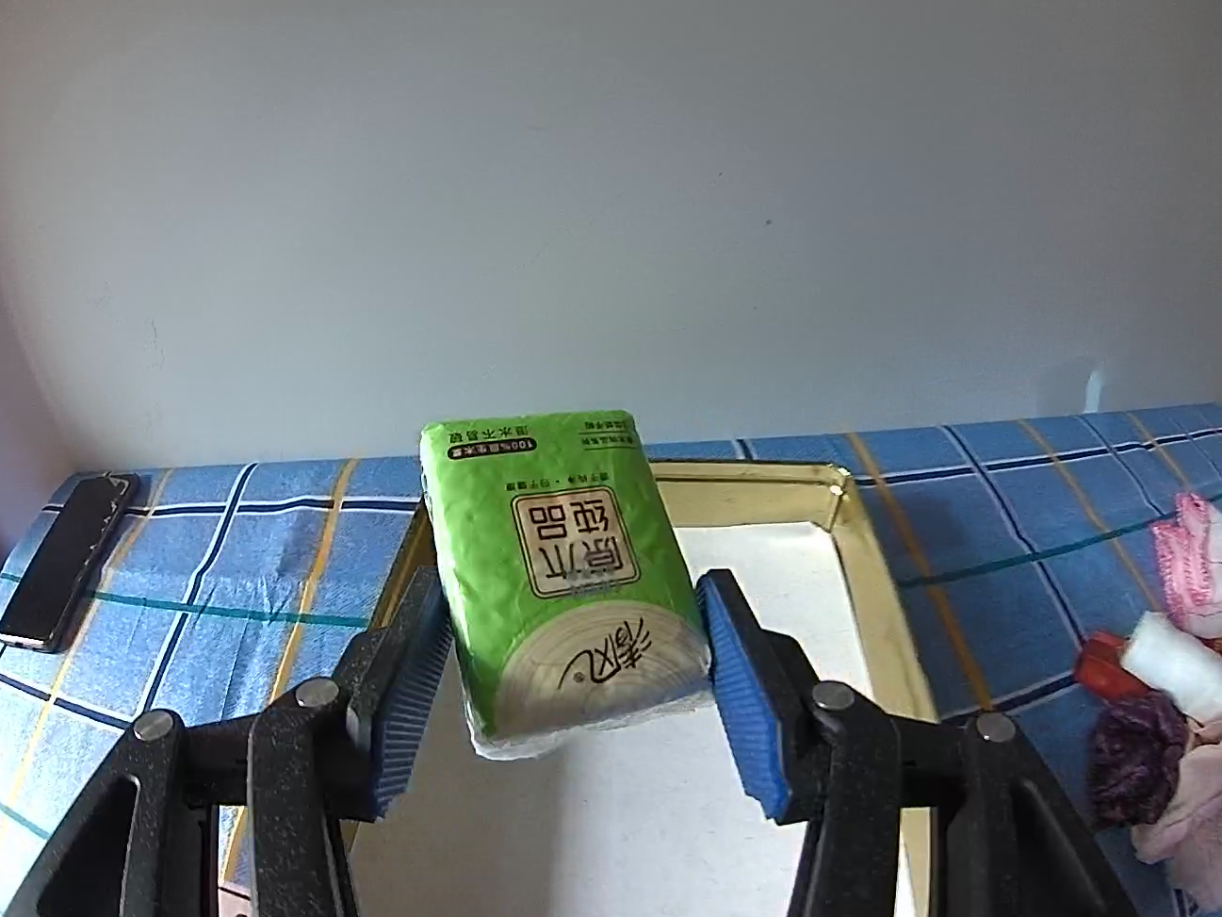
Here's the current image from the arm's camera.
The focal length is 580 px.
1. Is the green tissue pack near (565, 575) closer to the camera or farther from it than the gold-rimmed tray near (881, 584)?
closer
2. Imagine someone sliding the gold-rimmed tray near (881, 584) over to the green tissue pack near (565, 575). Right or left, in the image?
left
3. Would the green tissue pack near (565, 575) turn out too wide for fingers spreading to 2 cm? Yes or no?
yes
